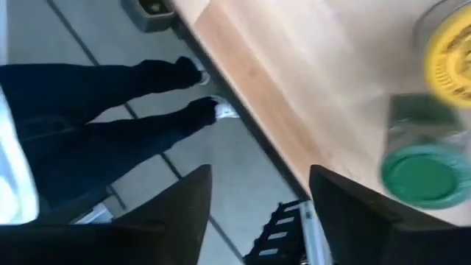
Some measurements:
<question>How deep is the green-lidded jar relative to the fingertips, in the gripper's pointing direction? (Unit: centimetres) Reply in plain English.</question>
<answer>The along-axis distance from the fingertips to the green-lidded jar works out to 2.2 cm.</answer>
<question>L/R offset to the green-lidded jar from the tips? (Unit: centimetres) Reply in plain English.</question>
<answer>Measured sideways from the fingers, the position of the green-lidded jar is 9.3 cm to the right.</answer>
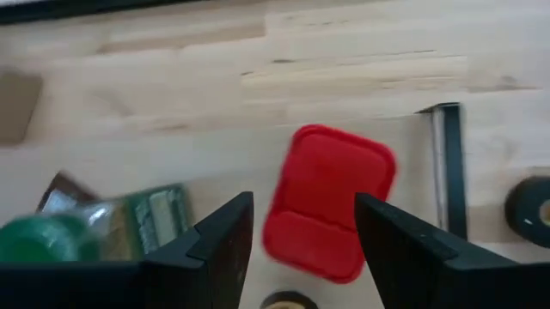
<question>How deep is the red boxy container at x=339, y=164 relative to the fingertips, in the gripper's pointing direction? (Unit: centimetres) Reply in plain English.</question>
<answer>The along-axis distance from the fingertips to the red boxy container works out to 1.7 cm.</answer>
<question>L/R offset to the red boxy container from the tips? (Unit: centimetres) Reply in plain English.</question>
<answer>Measured sideways from the fingers, the position of the red boxy container is 1.5 cm to the right.</answer>
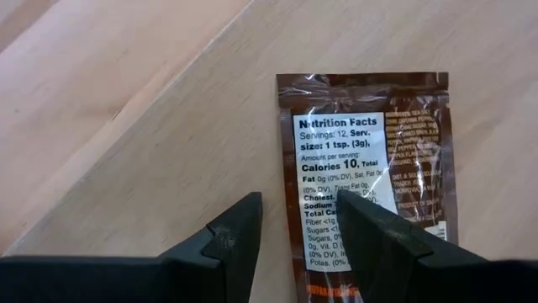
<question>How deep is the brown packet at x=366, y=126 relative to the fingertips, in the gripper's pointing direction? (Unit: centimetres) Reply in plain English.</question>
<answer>The along-axis distance from the fingertips to the brown packet works out to 0.8 cm.</answer>
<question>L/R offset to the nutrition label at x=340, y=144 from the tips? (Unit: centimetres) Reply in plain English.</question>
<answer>Measured sideways from the fingers, the position of the nutrition label is 1.7 cm to the right.</answer>
